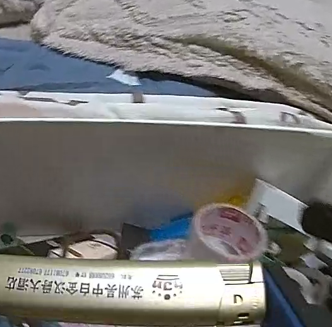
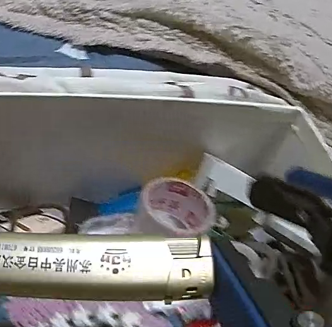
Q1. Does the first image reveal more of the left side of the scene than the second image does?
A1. yes

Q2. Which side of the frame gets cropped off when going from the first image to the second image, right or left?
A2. left

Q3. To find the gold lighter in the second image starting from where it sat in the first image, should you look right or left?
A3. left

